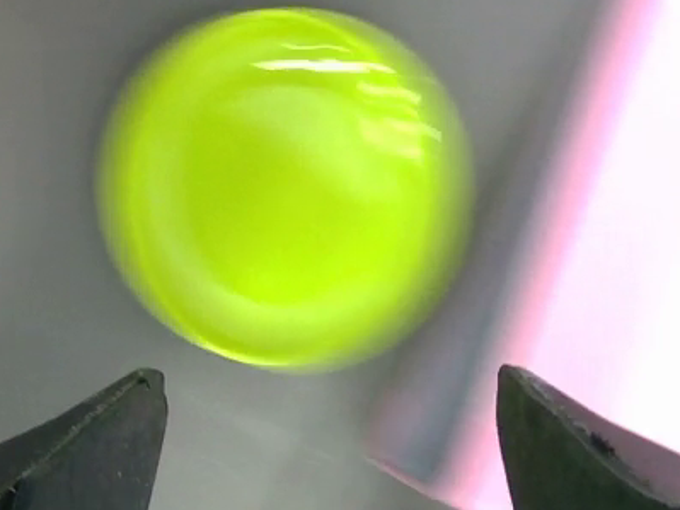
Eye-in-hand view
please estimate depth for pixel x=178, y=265 approximately 27.8 centimeters
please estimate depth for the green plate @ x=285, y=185 approximately 29.3 centimeters
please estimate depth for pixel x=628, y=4 approximately 34.4 centimeters
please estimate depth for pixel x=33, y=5 approximately 25.7 centimeters
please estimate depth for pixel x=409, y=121 approximately 30.4 centimeters
